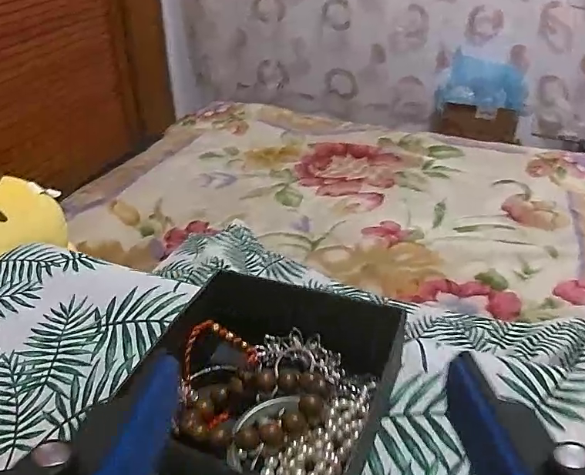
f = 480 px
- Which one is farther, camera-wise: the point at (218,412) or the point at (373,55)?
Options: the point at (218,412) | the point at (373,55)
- the point at (373,55)
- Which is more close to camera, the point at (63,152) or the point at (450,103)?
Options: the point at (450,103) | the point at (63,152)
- the point at (63,152)
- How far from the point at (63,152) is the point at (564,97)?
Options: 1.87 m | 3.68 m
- 1.87 m
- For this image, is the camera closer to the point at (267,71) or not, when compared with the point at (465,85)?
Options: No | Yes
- No
